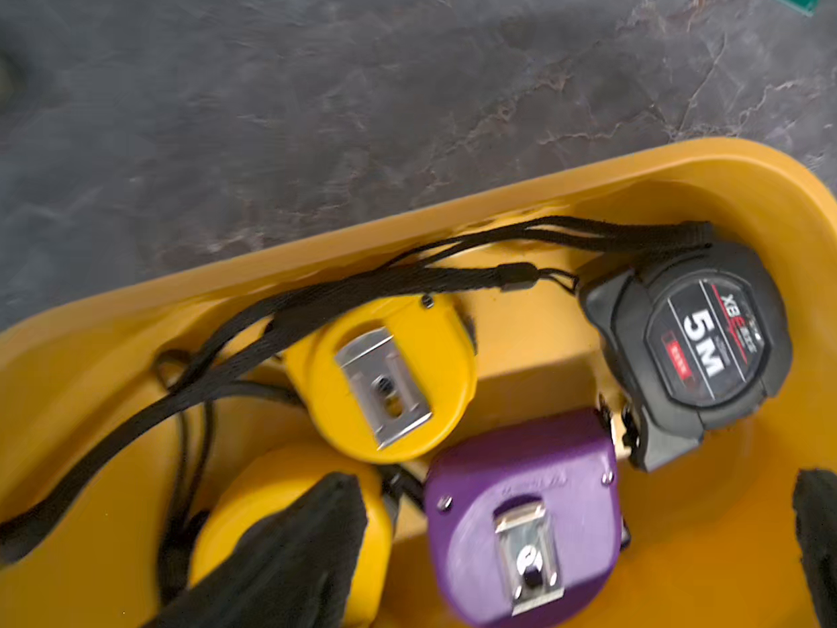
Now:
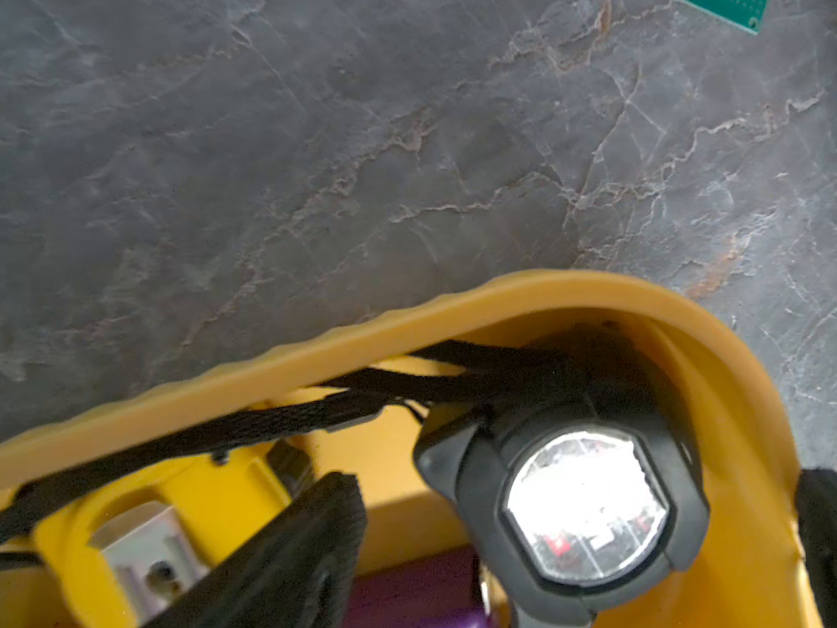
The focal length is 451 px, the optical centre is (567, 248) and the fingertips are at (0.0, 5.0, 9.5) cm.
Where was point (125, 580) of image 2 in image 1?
[358, 389]
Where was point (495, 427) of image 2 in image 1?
[642, 274]
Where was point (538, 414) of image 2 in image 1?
[676, 264]
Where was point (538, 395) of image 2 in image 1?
[675, 250]
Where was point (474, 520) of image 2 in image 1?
[626, 344]
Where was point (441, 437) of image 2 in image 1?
[602, 282]
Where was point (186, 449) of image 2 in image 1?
[405, 285]
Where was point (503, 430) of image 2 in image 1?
[649, 275]
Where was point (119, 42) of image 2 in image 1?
out of view
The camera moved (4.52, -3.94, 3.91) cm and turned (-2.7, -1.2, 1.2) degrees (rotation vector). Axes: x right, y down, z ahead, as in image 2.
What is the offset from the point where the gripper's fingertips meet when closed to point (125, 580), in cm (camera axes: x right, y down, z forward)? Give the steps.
Same point in image 1: (358, 389)
Lens distortion: small
Without the rotation = (358, 389) rotated by (2.7, 1.2, -1.2) degrees = (375, 369)
Parallax in x = 375 - 125 = 250 px
Pixels from centre = 375 - 567 = -192 px
Depth = (focal length * move right - pixels from centre * move ahead) / parallax = (451 * 4.52 - (-192) * 3.91) / 250 = (2038.52 - (-750.72)) / 250 = 2789.24 / 250 = 11.2 cm
Right of the camera: about -11.0 cm
Down from the camera: about 7.7 cm
From the fingertips = (right, down, depth) - fingertips = (-11.0, 7.7, 11.2) - (0.0, 5.0, 9.5) = (-11.0, 2.7, 1.7) cm
Would the fingertips close on that exact spot? no
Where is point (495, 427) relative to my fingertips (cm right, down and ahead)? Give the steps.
Same point in image 1: (642, 274)
Lens distortion: small
Without the rotation = (642, 274) rotated by (2.7, 1.2, -1.2) degrees = (652, 251)
Parallax in y = 251 - 427 = -176 px
Pixels from centre = 251 - 248 = 3 px
Depth = (focal length * move down - pixels from centre * move ahead) / parallax = (451 * (-3.94) - 3 * 3.91) / (-176) = (-1776.94 - 11.73) / (-176) = -1788.67 / (-176) = 10.2 cm
Right of the camera: about -1.6 cm
Down from the camera: about 3.8 cm
From the fingertips = (right, down, depth) - fingertips = (-1.6, 3.8, 10.2) - (0.0, 5.0, 9.5) = (-1.6, -1.2, 0.7) cm
Would the fingertips close on that exact spot? maybe
